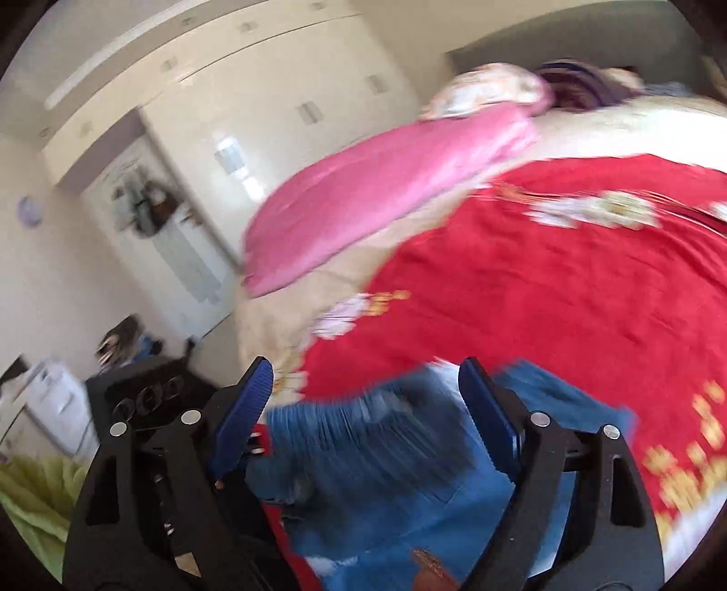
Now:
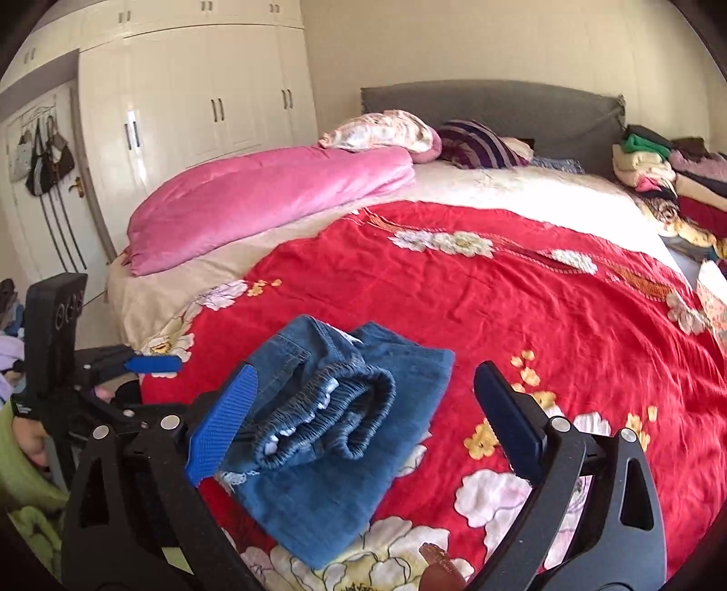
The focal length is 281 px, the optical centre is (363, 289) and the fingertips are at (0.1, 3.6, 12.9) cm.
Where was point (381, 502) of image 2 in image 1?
out of view
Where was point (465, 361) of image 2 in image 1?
[648, 418]
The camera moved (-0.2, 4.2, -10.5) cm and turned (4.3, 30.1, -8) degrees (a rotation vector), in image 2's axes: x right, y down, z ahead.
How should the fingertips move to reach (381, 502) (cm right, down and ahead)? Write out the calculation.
Match in image 1: out of view, so can't triangulate
Estimated depth: about 17.2 cm
Right of the camera: about 1.4 cm
Down from the camera: about 16.5 cm
Offset = (right, down, depth) - fingertips = (1.4, 16.5, 17.2) - (0.1, 3.6, 12.9) = (1.3, 12.9, 4.3) cm
Between the fingers? no
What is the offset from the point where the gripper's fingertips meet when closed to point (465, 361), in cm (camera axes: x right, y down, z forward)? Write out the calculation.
Match in image 1: (648, 418)
Lens distortion: too large to triangulate
Estimated depth: about 28.0 cm
Right of the camera: about 11.0 cm
Down from the camera: about 7.6 cm
Offset = (right, down, depth) - fingertips = (11.0, 7.6, 28.0) - (0.1, 3.6, 12.9) = (10.9, 4.0, 15.1) cm
Between the fingers? no
